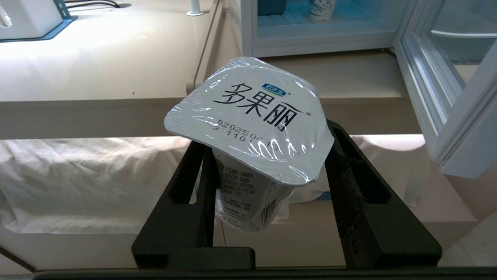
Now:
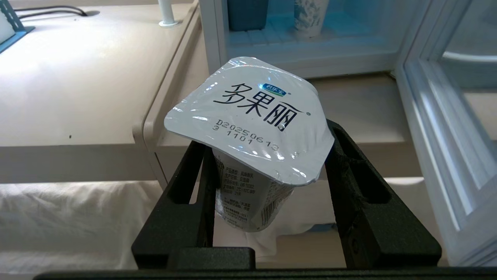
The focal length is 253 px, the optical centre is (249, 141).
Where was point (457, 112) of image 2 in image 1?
[441, 67]
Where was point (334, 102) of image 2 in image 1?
[344, 71]
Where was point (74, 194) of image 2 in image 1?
[112, 162]
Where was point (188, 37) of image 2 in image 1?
[217, 22]
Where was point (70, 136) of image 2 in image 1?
[133, 93]
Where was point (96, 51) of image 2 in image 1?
[137, 34]
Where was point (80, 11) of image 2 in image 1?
[114, 4]
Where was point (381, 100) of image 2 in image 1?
[383, 70]
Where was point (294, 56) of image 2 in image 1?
[311, 34]
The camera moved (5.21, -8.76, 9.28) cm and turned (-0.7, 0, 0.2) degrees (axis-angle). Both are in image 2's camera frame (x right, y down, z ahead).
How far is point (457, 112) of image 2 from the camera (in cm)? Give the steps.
In image 1: (441, 67)
Lens distortion: small
With the camera's turn undone = (441, 67) rotated by (0.7, 0, -0.2) degrees = (441, 63)
Parallax in y = 63 - 112 = -49 px
Pixels from centre = 63 - 141 = -78 px
Depth = (focal length · move down - pixels from centre · move ahead) / parallax = (253 · (-8.76) - (-78) · 9.28) / (-49) = (-2216.28 - (-723.84)) / (-49) = -1492.44 / (-49) = 30.5 cm
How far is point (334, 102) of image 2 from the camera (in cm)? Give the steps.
In image 1: (344, 71)
Lens distortion: small
With the camera's turn undone = (344, 71) rotated by (0.7, 0, -0.2) degrees = (344, 67)
Parallax in y = 67 - 102 = -35 px
Pixels from centre = 67 - 141 = -74 px
Depth = (focal length · move down - pixels from centre · move ahead) / parallax = (253 · (-8.76) - (-74) · 9.28) / (-35) = (-2216.28 - (-686.72)) / (-35) = -1529.56 / (-35) = 43.7 cm
